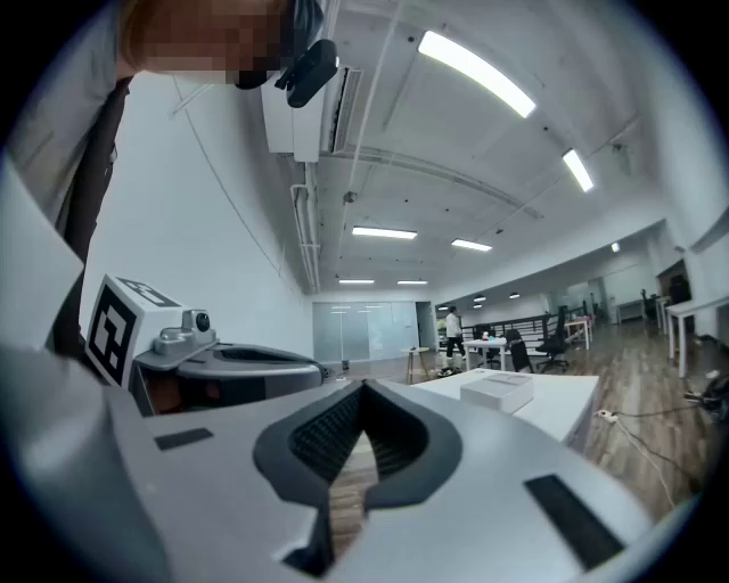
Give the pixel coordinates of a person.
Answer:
(452, 331)

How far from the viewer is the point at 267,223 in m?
1.985

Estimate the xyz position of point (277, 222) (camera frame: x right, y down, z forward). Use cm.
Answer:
(-137.4, -112.9, 238.5)

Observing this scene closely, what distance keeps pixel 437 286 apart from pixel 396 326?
2349mm

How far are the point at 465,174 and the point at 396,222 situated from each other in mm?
1869

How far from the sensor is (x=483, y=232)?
12.926 ft

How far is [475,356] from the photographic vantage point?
4253 mm

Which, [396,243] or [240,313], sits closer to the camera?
[240,313]

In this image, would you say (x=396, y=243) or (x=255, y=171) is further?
(x=396, y=243)

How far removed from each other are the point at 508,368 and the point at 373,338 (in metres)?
4.286

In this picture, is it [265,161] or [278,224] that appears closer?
[265,161]

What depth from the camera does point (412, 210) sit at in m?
3.404

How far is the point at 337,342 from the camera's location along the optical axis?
19.521 ft

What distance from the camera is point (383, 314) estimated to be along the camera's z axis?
6378mm

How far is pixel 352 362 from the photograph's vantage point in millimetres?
5734

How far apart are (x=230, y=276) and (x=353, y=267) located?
5.117 m

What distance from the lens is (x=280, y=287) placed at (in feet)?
9.234

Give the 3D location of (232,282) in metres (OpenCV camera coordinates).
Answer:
(-1.158, -0.107, 1.281)
